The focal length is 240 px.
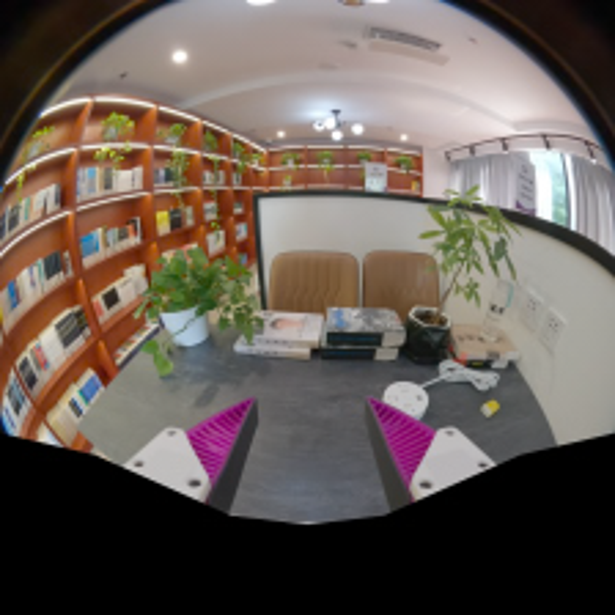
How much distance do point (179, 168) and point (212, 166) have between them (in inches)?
38.99

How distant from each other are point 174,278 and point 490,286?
1.121 m

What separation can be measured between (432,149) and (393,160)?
90.1cm

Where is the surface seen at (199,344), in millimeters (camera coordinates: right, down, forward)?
(-339, 117, 688)

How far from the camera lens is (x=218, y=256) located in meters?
3.308

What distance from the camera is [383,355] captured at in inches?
23.53

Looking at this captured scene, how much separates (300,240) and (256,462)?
1.468 m

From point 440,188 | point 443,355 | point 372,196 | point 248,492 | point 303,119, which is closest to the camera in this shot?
point 248,492

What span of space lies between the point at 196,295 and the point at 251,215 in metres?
3.914

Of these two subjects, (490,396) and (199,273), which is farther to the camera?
(199,273)

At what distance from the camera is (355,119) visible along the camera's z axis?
101.42 inches

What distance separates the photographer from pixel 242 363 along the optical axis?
0.609 m

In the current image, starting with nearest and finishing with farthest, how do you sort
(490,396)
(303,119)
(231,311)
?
1. (490,396)
2. (231,311)
3. (303,119)

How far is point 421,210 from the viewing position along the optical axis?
1410 millimetres

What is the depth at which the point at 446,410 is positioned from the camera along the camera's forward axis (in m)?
0.426

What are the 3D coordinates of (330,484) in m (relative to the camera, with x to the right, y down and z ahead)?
(0.037, 0.292, 0.312)

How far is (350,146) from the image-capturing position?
394.2 cm

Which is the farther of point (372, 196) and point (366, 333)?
point (372, 196)

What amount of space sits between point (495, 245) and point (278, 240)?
1.446 metres

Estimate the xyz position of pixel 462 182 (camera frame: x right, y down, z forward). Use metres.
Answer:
(2.741, -2.202, 3.150)

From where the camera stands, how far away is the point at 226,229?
327.1 centimetres

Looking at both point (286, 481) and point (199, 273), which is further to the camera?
point (199, 273)

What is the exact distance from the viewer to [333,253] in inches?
42.77
